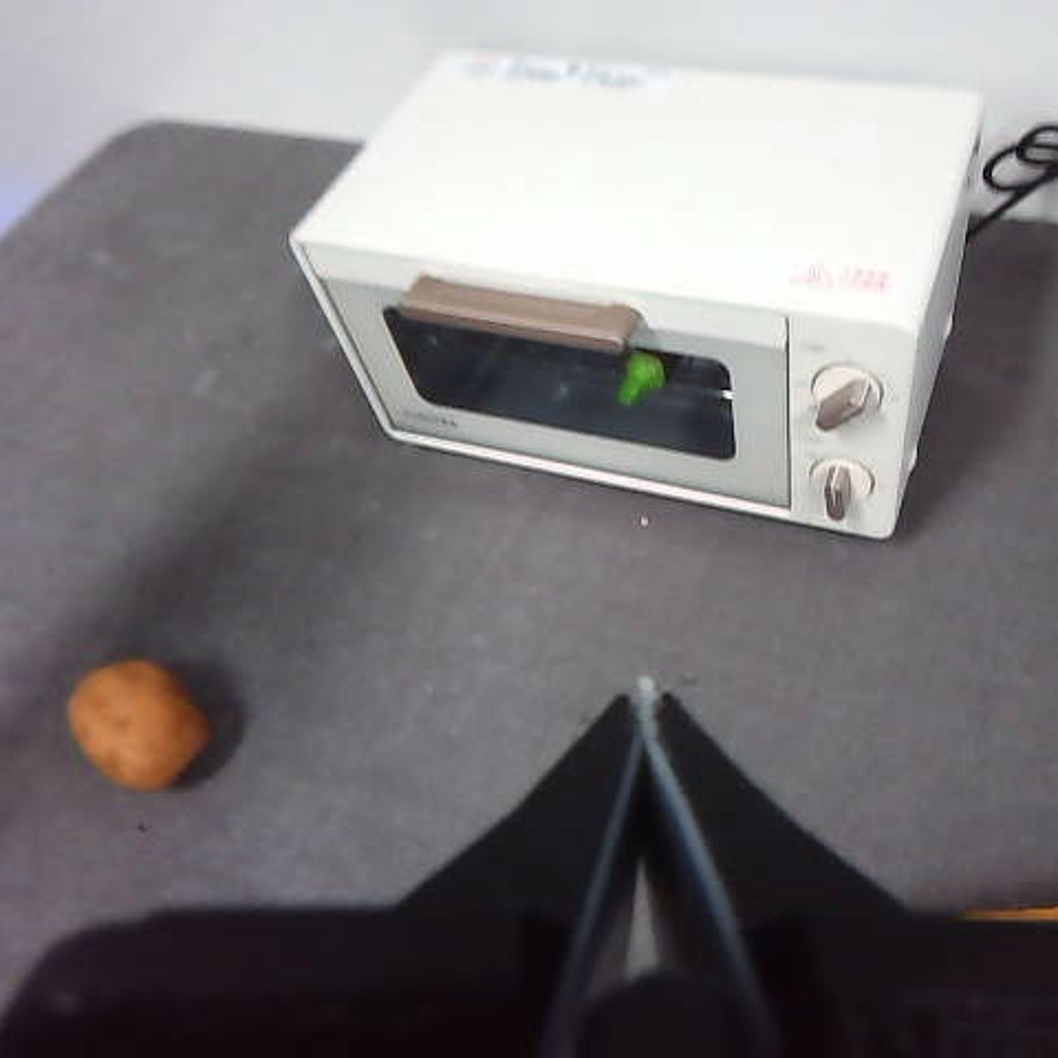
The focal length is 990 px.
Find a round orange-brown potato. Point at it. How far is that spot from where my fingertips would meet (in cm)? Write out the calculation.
Where the fingertips would meet: pixel (656, 764), depth ~ 12.3 cm
Round orange-brown potato: pixel (137, 726), depth ~ 56.4 cm
Ahead = object depth - fingertip depth = 56.4 - 12.3 = 44.1 cm
Right of the fingertips ~ -28.9 cm
Down from the fingertips ~ 8.4 cm
Distance = sqrt(ahead**2 + right**2 + down**2) = sqrt(44.1**2 + (-28.9)**2 + 8.4**2) = 53.4 cm
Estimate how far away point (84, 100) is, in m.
1.082
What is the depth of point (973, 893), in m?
0.513
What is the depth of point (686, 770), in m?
0.105
